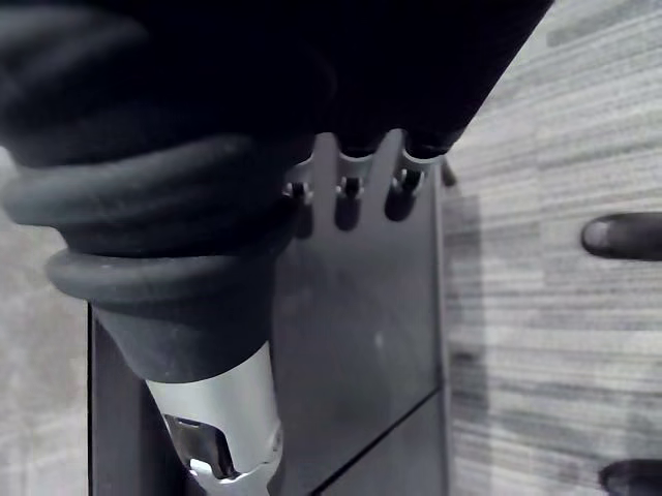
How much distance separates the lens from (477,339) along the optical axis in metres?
0.579

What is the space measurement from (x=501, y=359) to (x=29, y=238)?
0.637m

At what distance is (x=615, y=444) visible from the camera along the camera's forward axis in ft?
1.477

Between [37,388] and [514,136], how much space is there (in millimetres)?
677

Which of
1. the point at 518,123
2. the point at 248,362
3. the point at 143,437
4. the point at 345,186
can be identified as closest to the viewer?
the point at 248,362

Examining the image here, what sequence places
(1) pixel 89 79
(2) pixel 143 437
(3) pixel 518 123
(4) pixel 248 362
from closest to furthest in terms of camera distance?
1. (1) pixel 89 79
2. (4) pixel 248 362
3. (2) pixel 143 437
4. (3) pixel 518 123

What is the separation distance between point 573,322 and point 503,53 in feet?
1.881

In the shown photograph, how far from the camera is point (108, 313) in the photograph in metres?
0.061

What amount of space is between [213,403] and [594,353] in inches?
23.85

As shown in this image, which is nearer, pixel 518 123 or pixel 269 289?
pixel 269 289

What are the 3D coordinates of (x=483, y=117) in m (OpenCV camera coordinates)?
(0.302, -0.269, 0.586)

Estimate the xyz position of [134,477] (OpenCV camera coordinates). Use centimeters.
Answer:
(-7.0, 8.1, 11.7)

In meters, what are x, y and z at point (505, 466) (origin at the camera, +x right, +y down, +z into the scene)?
(0.318, 0.357, 0.542)

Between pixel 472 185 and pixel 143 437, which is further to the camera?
pixel 472 185

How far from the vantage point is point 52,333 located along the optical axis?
0.330ft

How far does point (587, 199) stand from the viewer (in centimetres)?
48.6

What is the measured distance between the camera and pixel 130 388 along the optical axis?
0.117 meters

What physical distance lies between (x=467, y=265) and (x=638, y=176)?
10.66 inches

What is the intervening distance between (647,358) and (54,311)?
650 millimetres

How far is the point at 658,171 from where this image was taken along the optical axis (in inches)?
17.06

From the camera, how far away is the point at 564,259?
50.2 cm

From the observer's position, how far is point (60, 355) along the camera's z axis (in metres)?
0.102

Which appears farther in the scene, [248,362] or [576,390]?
[576,390]
